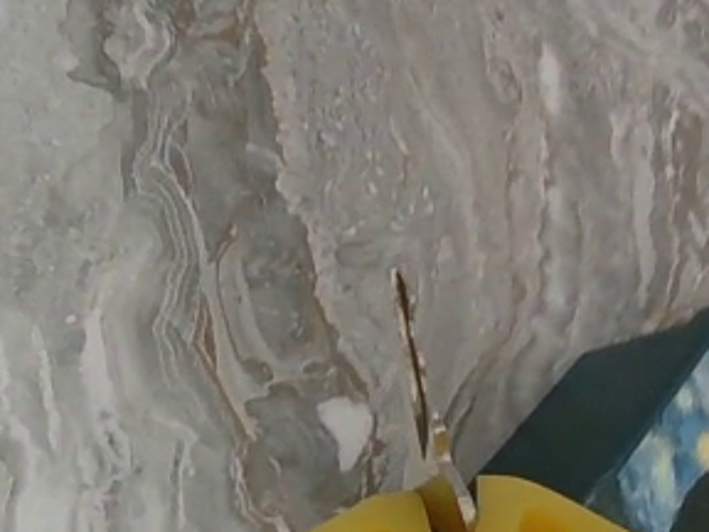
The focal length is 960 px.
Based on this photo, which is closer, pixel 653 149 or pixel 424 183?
pixel 424 183

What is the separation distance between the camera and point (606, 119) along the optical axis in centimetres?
41.0

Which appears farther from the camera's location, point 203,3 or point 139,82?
point 203,3

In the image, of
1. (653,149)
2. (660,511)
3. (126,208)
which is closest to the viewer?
(660,511)

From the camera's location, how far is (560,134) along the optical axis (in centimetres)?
39.2

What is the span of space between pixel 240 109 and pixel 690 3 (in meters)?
0.273

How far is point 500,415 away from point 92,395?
0.140 meters

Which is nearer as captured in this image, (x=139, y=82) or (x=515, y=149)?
(x=139, y=82)

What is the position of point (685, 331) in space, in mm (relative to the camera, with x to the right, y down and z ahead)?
(108, 21, 309)

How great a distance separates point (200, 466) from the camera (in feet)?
0.914

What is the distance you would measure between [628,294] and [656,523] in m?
0.144

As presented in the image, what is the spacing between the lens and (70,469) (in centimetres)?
26.1

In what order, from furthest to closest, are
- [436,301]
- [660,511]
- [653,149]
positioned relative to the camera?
[653,149], [436,301], [660,511]

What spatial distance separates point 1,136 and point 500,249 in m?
0.177

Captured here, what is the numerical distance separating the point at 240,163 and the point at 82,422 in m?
0.093

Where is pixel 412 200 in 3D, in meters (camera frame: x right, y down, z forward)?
(0.021, -0.024, 0.342)

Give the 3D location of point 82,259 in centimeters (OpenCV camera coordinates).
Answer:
(-7.5, -0.2, 27.6)

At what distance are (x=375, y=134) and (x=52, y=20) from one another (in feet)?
0.373

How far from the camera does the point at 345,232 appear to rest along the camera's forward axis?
32.4 centimetres

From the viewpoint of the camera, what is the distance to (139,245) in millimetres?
286

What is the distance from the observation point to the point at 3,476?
0.828 ft

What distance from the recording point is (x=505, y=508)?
87 millimetres

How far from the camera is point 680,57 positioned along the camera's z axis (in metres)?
0.452
